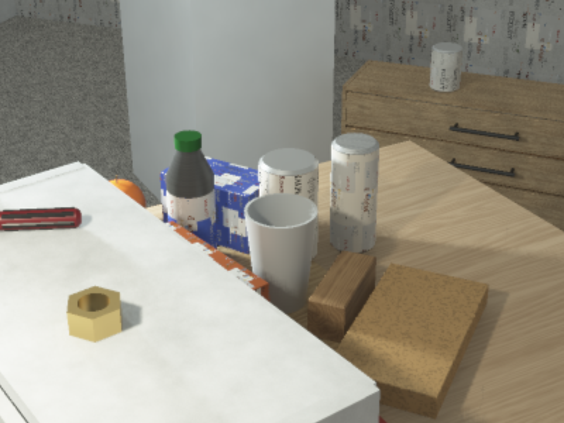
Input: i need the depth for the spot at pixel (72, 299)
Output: 0.713 m.
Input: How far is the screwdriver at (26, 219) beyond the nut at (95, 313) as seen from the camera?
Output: 0.136 m.
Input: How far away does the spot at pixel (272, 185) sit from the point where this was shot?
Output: 1.071 m.
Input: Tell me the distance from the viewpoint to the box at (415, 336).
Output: 0.963 m.
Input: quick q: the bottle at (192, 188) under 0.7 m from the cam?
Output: No.
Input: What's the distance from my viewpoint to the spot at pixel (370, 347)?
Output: 0.947 m.
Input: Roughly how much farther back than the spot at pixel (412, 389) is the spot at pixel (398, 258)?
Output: 0.248 m.
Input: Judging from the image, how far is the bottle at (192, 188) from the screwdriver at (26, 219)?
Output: 0.261 m.
